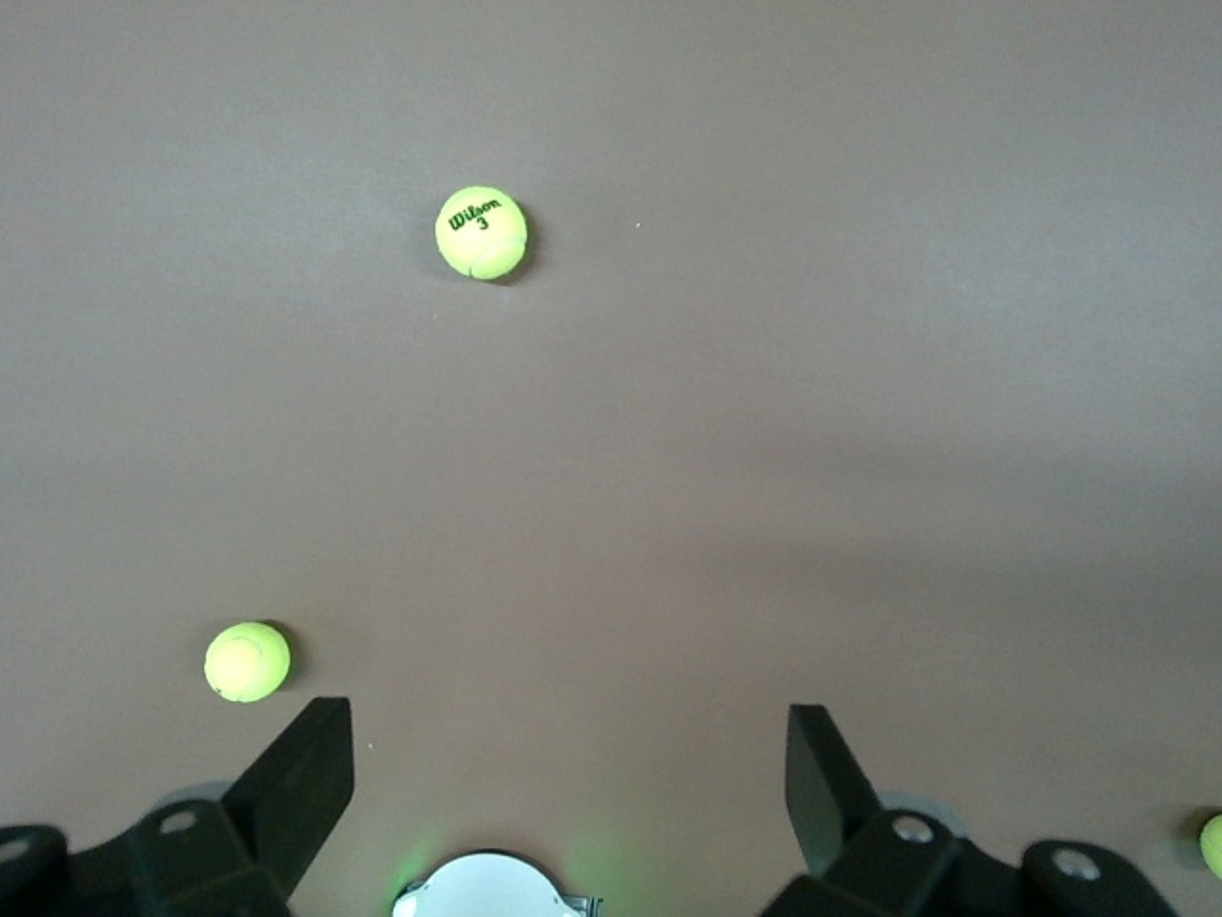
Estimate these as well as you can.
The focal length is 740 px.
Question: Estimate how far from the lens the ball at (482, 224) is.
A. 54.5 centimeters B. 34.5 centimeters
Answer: A

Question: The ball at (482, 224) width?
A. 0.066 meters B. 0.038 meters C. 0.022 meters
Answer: A

